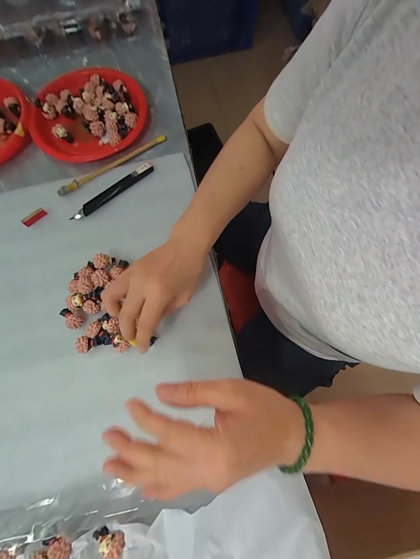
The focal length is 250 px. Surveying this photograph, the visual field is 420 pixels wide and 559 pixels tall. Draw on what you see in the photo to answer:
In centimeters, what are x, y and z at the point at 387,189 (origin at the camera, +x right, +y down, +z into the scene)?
(12.2, -6.2, 17.1)

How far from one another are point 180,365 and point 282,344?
226 mm

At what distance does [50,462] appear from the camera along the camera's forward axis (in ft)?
0.926

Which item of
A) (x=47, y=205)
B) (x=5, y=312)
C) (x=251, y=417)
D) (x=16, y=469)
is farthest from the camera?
(x=47, y=205)

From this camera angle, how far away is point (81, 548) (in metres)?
0.238

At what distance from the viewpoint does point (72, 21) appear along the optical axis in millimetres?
419

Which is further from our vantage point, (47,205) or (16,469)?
(47,205)

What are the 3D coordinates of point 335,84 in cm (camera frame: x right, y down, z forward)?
(10.2, -16.0, 20.3)

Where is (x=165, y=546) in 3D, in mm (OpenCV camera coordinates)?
(-41, 249, 231)

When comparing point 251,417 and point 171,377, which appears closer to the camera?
point 251,417

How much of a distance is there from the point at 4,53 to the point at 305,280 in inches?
25.86

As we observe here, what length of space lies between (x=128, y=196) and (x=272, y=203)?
213 mm

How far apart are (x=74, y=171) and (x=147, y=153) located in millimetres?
117

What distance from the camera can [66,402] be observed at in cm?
29.7

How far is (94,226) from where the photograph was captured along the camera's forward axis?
353 mm

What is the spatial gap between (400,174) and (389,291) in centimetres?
8.1

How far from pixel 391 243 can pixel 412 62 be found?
0.109m

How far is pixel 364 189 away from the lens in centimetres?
18.5

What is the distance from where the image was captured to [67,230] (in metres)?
0.353

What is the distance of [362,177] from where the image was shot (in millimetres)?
185

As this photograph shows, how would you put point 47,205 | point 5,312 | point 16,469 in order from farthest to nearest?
point 47,205
point 5,312
point 16,469

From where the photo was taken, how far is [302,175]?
231mm

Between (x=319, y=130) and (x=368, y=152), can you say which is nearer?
(x=368, y=152)
